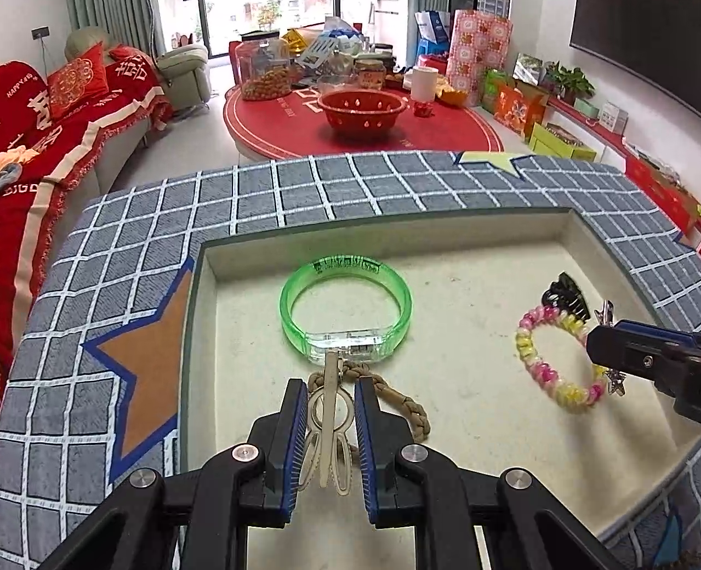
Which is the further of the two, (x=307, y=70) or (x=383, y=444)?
(x=307, y=70)

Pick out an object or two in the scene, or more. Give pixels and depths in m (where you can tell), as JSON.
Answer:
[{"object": "grey checked cushion", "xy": [273, 190], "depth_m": 0.300}, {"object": "braided tan band", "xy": [405, 404]}, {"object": "cream hair clip", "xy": [329, 420]}, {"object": "cream tray", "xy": [438, 239], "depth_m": 0.229}, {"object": "round red table", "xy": [282, 124], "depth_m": 0.716}, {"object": "green bangle", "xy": [345, 305]}]

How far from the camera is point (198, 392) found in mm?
144

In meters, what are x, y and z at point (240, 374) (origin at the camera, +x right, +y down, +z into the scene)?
(-0.059, 0.048, 0.171)

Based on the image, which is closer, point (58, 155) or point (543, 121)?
point (58, 155)

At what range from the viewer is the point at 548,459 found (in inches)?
5.38

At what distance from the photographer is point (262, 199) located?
11.42 inches

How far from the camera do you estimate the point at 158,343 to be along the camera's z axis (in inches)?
7.22

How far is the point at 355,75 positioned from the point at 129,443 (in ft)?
3.400

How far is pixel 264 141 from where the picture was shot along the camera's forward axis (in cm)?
65.0

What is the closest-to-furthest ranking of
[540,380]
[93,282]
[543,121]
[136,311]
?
[540,380] → [136,311] → [93,282] → [543,121]

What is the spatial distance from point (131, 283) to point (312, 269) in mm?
141

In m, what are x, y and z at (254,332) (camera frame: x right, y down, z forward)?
(-0.055, 0.027, 0.189)

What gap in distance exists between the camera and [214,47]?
3279 mm

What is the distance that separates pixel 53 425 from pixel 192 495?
17.5 centimetres

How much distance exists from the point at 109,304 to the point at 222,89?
122.23 inches

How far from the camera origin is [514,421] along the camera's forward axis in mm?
153

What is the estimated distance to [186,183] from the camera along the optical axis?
310mm
